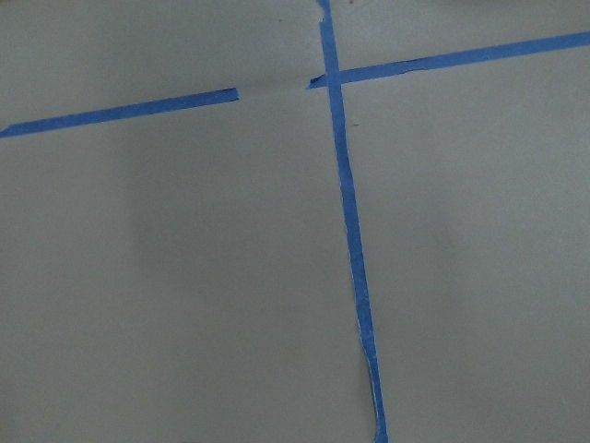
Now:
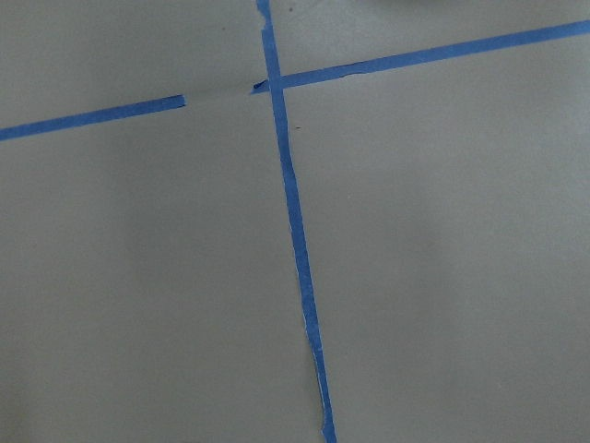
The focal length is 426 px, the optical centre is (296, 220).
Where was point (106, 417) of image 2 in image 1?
[150, 418]
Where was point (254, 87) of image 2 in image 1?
[311, 81]
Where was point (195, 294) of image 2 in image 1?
[245, 295]
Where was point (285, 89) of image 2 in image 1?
[343, 85]
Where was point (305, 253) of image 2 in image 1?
[361, 256]
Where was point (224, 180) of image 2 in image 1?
[277, 177]
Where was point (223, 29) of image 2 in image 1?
[279, 20]
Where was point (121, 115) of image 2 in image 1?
[172, 108]
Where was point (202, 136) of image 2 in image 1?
[255, 131]
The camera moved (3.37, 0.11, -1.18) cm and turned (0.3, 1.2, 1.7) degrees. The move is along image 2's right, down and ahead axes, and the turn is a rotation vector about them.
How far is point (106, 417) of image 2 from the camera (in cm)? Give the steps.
In image 1: (150, 418)
Lens distortion: small
Corrected for the turn = (150, 418) rotated by (-0.3, -1.2, -1.7) degrees = (146, 427)
Parallax in x = 146 − 106 = 40 px
Pixels from centre = 146 − 296 = -150 px
Depth = (focal length × move right − pixels from centre × move ahead) / parallax = (426 × 3.37 − (-150) × (-1.18)) / 40 = (1435.62 − 177) / 40 = 1258.62 / 40 = 31.5 cm
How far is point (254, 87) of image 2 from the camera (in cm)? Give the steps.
In image 1: (311, 81)
Lens distortion: small
Corrected for the turn = (311, 81) rotated by (-0.3, -1.2, -1.7) degrees = (298, 83)
Parallax in x = 298 − 254 = 44 px
Pixels from centre = 298 − 296 = 2 px
Depth = (focal length × move right − pixels from centre × move ahead) / parallax = (426 × 3.37 − 2 × (-1.18)) / 44 = (1435.62 − (-2.36)) / 44 = 1437.98 / 44 = 32.7 cm
